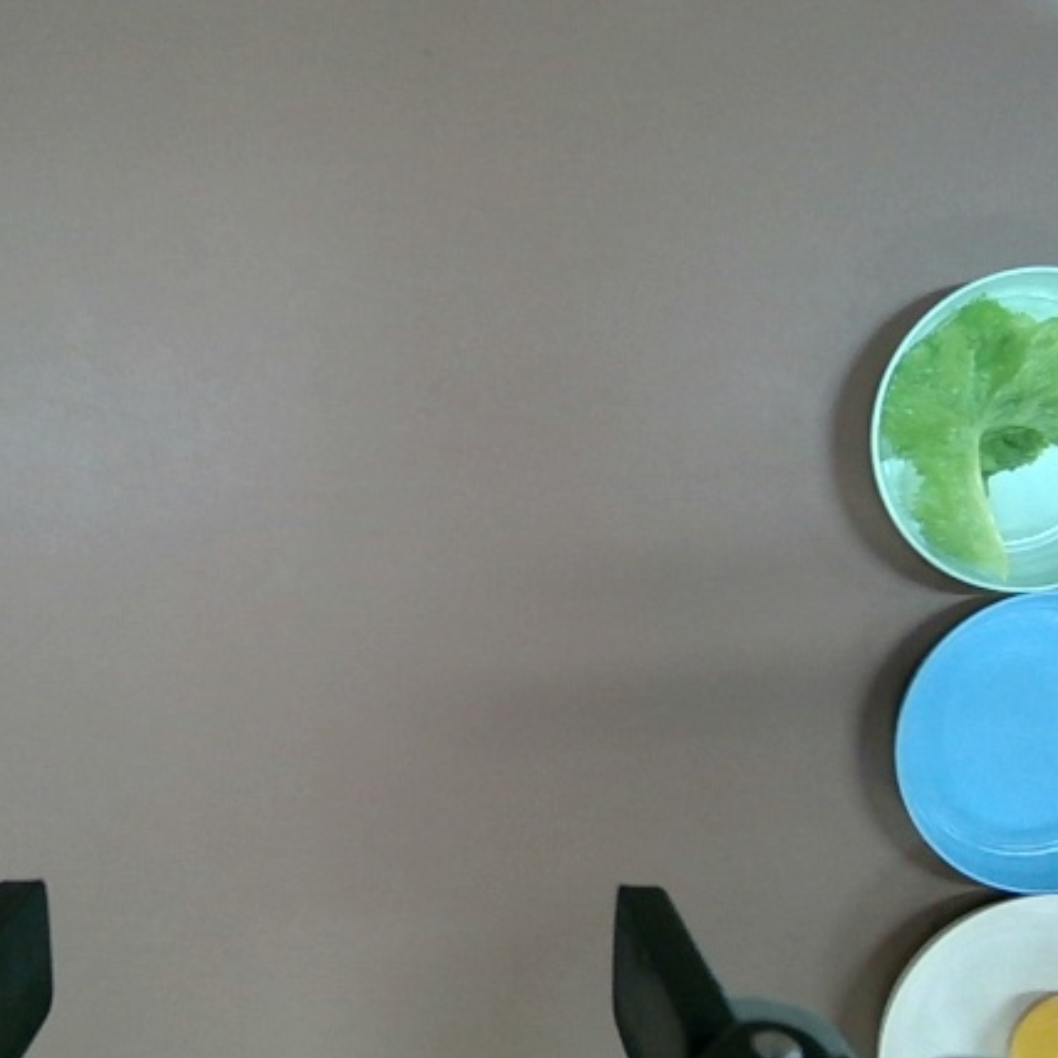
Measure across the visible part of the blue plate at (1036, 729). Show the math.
Physical size ≈ 19.7 cm
Edges: (1035, 593), (1035, 893)
Apparent size = 893 − 593 = 300 px
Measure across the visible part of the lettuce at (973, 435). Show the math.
Physical size ≈ 14.7 cm
Edges: (918, 522), (1049, 317)
Apparent size = √((1049 − 918)² + (522 − 317)²) = 243 px
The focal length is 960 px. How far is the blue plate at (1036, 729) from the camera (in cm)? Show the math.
Distance = focal length × physical size ÷ apparent size = 960 × 19.7 ÷ 300 = 63.0 cm
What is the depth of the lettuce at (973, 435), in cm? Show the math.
Distance = focal length × physical size ÷ apparent size = 960 × 14.7 ÷ 243 = 58.1 cm
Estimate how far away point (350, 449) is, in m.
0.61
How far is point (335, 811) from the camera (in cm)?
63.5
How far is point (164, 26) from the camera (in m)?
0.59
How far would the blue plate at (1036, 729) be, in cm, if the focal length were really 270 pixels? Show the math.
Distance = focal length × physical size ÷ apparent size = 270 × 19.7 ÷ 300 = 17.7 cm
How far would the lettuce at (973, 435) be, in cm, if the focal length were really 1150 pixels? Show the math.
Distance = focal length × physical size ÷ apparent size = 1150 × 14.7 ÷ 243 = 69.6 cm
